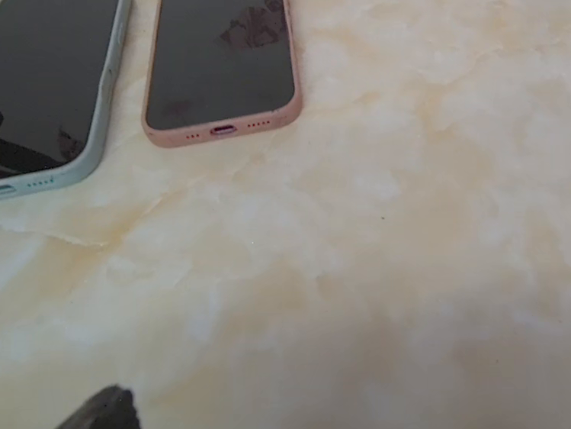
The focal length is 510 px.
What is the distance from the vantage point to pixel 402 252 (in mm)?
198

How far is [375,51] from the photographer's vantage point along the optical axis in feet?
0.87

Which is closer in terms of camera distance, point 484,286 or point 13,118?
point 484,286

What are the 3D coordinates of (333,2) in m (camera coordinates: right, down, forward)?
(0.029, -0.120, 0.296)

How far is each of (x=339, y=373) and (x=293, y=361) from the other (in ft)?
0.05

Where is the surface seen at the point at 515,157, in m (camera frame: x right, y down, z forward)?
(0.101, -0.023, 0.211)

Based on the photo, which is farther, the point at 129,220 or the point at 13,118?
the point at 13,118

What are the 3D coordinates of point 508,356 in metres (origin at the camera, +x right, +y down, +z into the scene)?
(0.075, 0.044, 0.170)

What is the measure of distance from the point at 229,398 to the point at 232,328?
0.071ft

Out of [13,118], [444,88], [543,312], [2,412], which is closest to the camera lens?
[543,312]

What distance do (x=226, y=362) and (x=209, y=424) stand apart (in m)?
0.02

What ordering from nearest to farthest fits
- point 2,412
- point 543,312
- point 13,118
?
1. point 543,312
2. point 2,412
3. point 13,118

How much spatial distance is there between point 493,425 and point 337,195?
0.323 ft

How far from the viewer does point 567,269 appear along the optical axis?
181mm

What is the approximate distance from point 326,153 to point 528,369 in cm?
11.6

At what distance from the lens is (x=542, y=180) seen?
0.665 feet

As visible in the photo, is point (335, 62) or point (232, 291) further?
point (335, 62)

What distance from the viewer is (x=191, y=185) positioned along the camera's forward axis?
236mm

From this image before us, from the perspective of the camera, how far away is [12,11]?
317 mm

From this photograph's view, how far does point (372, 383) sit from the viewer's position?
0.17 metres

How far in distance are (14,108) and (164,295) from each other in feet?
0.42

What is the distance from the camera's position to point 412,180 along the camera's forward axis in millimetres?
215

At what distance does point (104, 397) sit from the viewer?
0.333 feet
